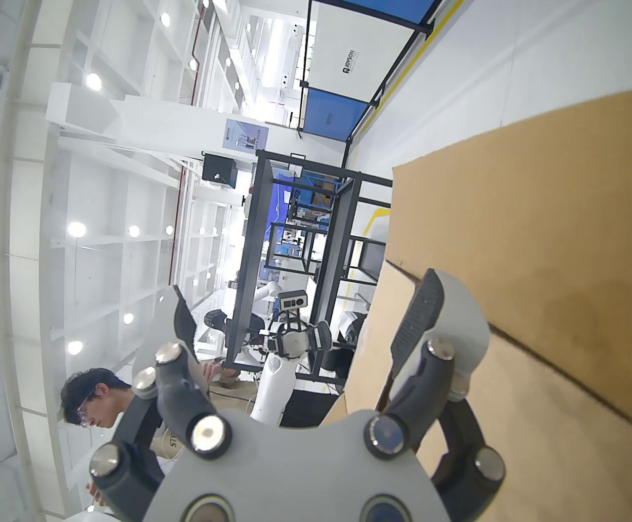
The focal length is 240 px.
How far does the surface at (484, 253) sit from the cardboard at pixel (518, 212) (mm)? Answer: The surface at (484, 253) lies at a distance from the cardboard at pixel (518, 212) of about 30 millimeters.
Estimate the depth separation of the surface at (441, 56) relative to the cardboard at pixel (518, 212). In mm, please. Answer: How much farther the surface at (441, 56) is than the cardboard at pixel (518, 212) from the camera: 1647 millimeters.
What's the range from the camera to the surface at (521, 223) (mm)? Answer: In this image, the depth of the surface at (521, 223) is roughly 118 millimeters.
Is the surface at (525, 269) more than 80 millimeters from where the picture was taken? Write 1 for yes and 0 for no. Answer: 1
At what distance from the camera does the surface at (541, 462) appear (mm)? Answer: The surface at (541, 462) is at a depth of 99 millimeters.
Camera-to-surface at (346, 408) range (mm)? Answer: Relative to the camera, the surface at (346, 408) sits at a depth of 370 millimeters.
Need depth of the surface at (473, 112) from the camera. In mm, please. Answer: The surface at (473, 112) has a depth from the camera of 1317 millimeters.
